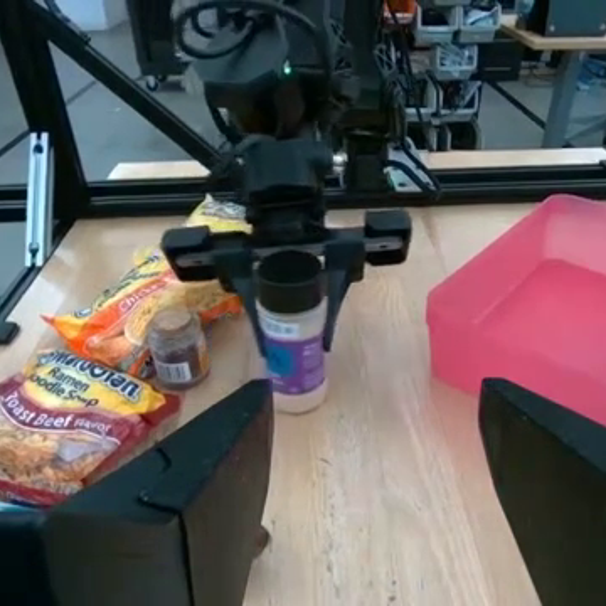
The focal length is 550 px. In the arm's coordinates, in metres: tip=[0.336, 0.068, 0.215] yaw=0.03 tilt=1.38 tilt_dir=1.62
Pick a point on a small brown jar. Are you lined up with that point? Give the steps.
Small brown jar: pixel (177, 344)
Going straight down, the gripper lands: below the picture
Gap right in the picture ≈ -0.127 m
Gap up in the picture ≈ 0.237 m
Picture right, in the arm's axes = (cos(yaw), sin(yaw)) = (cos(0.03), sin(0.03)) = (1.000, 0.030)
Picture up, in the arm's axes = (-sin(yaw), cos(yaw)) = (-0.030, 1.000)
Move = gap right * picture right + gap up * picture up = -0.127 * (1.000, 0.030) + 0.237 * (-0.030, 1.000) = (-0.134, 0.233) m
Target = tip + move = (0.336, 0.068) + (-0.134, 0.233) = (0.202, 0.301) m
Distance to move = sqrt((-0.134)^2 + 0.233^2) = 0.269 m
Lined up (within 0.02 m)? 0.269 >= 0.02, so no
